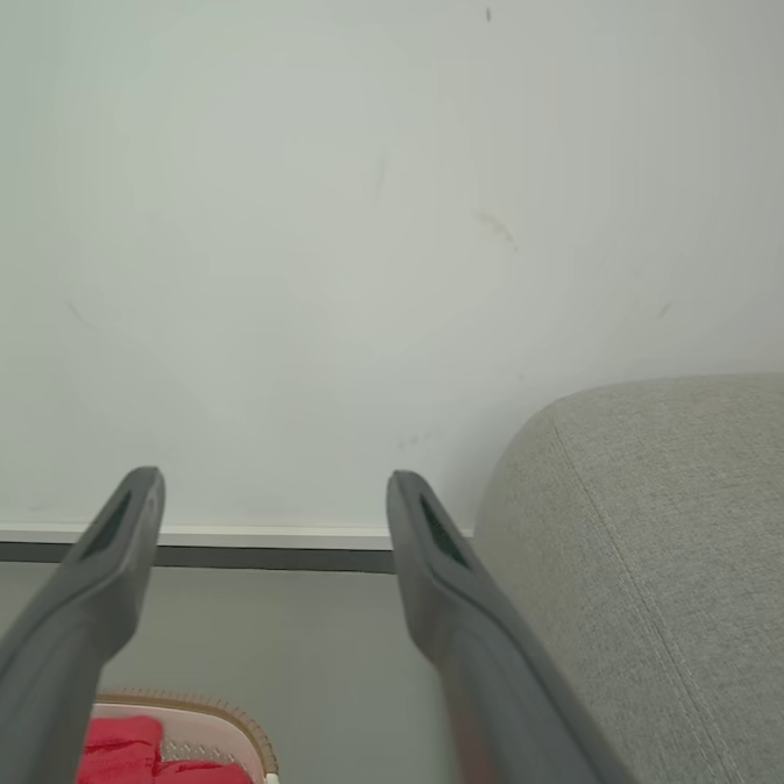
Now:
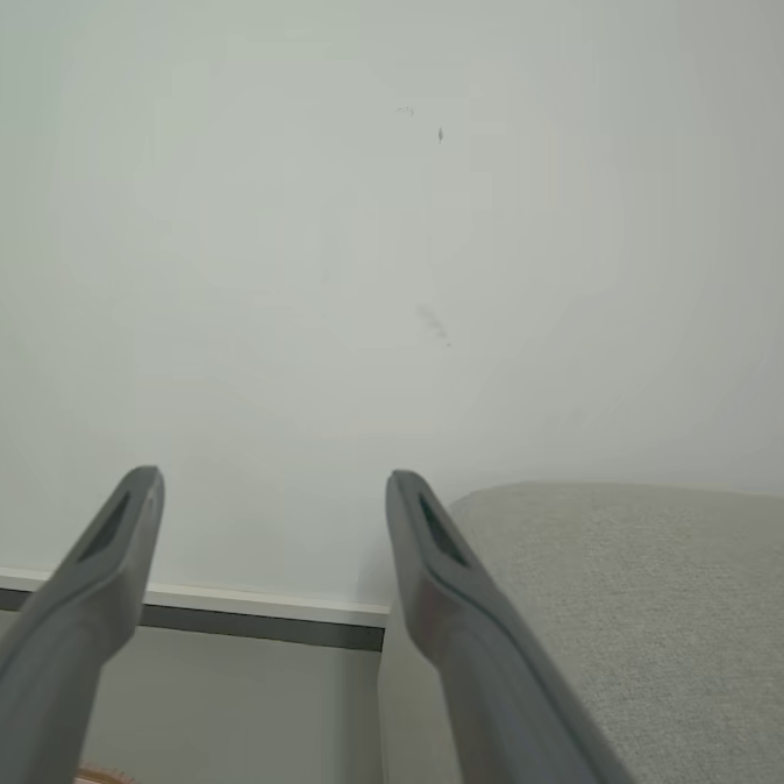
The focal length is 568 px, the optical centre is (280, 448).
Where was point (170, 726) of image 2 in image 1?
[262, 660]
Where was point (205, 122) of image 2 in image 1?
[231, 36]
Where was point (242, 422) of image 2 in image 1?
[302, 356]
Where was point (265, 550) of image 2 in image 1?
[337, 485]
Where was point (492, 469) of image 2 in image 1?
[571, 377]
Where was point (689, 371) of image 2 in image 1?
out of view
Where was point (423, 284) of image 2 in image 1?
[483, 182]
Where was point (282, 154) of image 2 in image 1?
[316, 58]
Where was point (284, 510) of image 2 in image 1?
[353, 442]
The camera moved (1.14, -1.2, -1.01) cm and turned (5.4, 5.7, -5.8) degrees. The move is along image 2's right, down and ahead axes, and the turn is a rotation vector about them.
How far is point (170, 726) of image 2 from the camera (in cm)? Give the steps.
Match in image 1: (262, 660)
Lens distortion: small
With the camera's turn undone = (262, 660) rotated by (-5.4, -5.7, 5.8) degrees = (178, 720)
Parallax in x = 178 − 170 = 8 px, too small to triangulate
Depth by eye ≈ 63.4 cm
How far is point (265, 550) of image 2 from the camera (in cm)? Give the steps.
Match in image 1: (337, 485)
Lens distortion: small
With the camera's turn undone = (337, 485) rotated by (-5.4, -5.7, 5.8) degrees = (274, 542)
Parallax in x = 274 − 265 = 9 px, too small to triangulate
Depth by eye ≈ 69.6 cm
